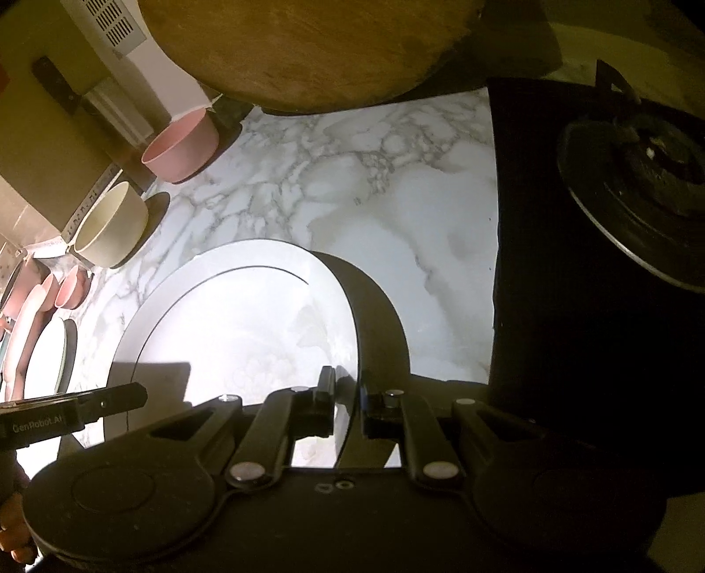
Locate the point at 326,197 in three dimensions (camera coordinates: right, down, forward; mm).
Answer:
(-17, -87, 274)

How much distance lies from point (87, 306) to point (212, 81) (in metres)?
0.339

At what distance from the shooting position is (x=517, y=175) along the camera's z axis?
0.214 metres

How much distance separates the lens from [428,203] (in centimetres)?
23.4

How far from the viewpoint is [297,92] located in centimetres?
33.1

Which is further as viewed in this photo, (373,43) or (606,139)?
(373,43)

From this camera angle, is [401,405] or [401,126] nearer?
[401,405]

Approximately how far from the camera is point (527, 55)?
30.0cm

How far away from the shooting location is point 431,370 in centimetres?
17.6

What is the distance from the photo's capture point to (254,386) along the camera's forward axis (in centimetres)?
18.6

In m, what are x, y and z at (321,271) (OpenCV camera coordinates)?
(-0.013, -0.015, 0.171)

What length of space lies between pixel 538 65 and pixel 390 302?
0.388 meters

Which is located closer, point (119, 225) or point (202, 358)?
point (202, 358)

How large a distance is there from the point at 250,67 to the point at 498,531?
0.428m

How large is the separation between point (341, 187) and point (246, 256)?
116mm

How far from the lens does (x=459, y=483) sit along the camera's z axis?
0.172ft

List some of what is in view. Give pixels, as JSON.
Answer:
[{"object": "burner", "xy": [638, 194]}]

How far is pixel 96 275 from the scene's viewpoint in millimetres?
372
